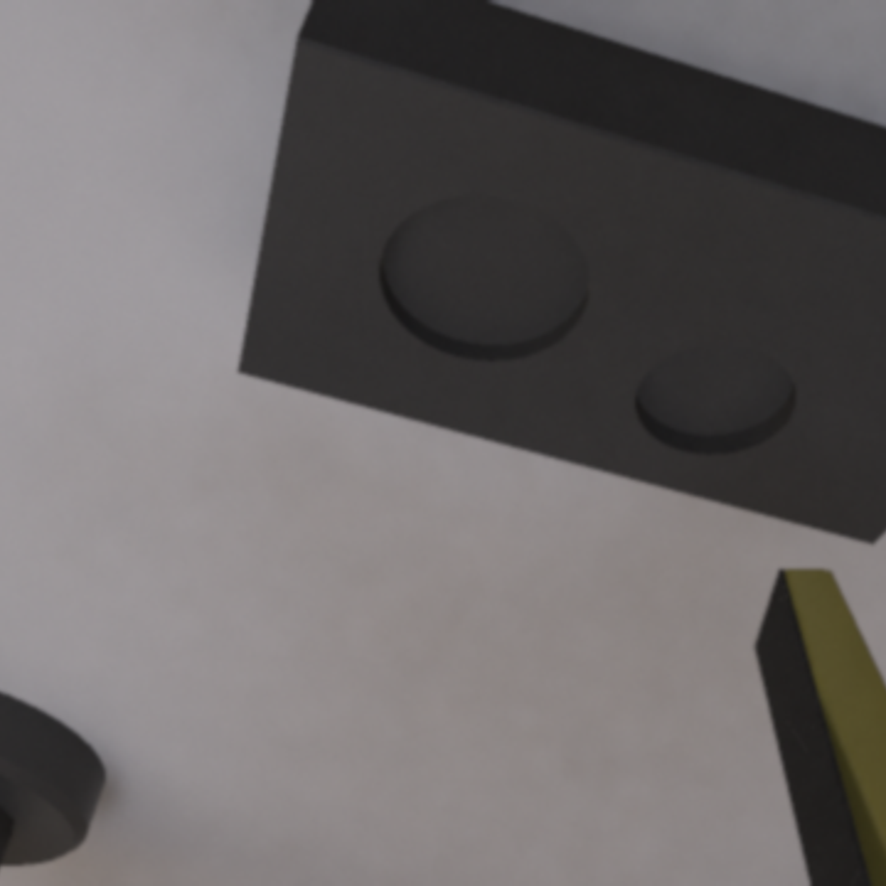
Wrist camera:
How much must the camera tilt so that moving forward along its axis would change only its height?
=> 48 deg
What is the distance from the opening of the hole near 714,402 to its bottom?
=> 0.4 centimeters
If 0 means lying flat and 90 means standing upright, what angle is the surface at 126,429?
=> 0 deg
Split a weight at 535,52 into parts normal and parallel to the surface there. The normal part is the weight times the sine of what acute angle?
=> 0 deg
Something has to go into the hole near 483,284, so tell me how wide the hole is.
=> 2.9 centimeters
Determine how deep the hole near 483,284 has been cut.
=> 0.4 centimeters
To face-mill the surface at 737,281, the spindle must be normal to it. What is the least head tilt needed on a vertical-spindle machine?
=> 0 deg
